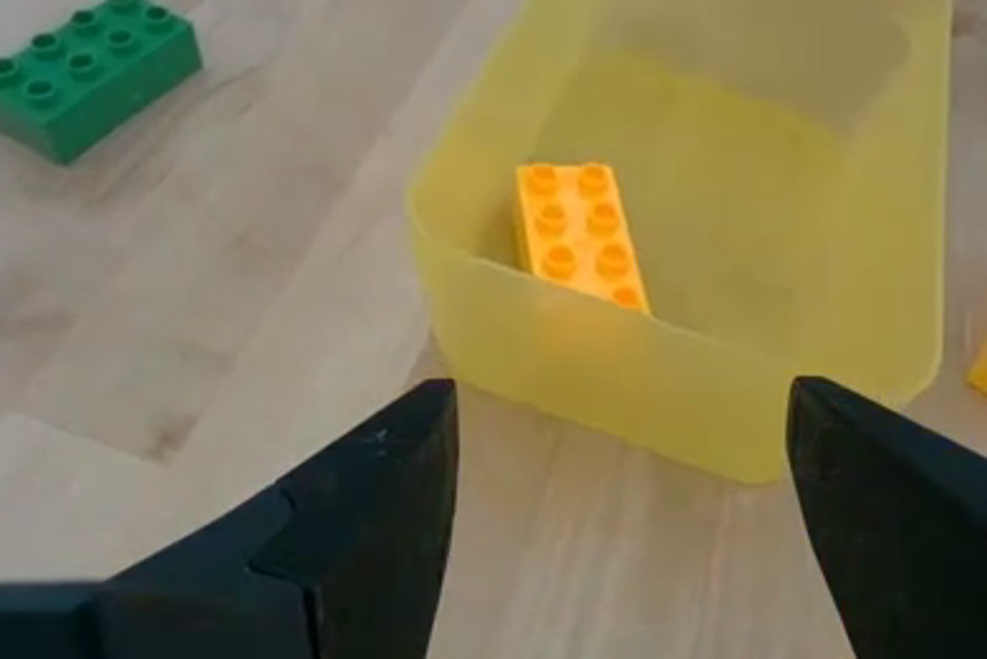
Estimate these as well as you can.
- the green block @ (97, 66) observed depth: 0.258 m
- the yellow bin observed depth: 0.314 m
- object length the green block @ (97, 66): 0.066 m
